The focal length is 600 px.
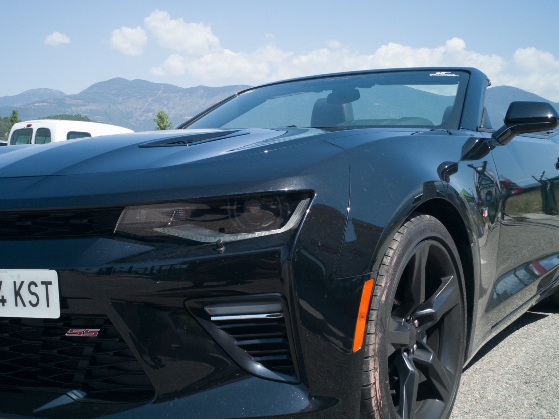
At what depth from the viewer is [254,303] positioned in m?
1.35

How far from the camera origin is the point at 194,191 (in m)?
1.38

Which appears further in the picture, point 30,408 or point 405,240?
point 405,240

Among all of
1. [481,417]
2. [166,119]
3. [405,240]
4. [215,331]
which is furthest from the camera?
[166,119]

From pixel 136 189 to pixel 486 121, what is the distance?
1894mm

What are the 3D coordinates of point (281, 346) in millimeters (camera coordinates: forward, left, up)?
(1373, -3, -319)

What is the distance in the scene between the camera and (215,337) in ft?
4.38

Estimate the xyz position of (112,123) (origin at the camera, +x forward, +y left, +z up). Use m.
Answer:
(9.97, 2.83, 1.45)

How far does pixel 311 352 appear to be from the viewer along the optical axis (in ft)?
4.49

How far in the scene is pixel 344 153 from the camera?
5.14ft

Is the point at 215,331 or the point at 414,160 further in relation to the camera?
the point at 414,160

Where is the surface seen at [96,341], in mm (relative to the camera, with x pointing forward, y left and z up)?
(1387, 439, -318)

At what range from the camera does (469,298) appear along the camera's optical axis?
2078mm

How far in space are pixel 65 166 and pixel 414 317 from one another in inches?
42.6

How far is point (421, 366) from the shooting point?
182 centimetres

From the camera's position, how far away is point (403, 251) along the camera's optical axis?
5.34 feet

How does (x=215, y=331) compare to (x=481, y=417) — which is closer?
(x=215, y=331)

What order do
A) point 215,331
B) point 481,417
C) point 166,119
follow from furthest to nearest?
point 166,119, point 481,417, point 215,331

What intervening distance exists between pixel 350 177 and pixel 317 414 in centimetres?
59

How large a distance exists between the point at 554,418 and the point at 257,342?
1267 millimetres

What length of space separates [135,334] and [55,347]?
0.24 metres

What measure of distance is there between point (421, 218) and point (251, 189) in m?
0.61

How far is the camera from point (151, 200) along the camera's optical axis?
1.37 metres
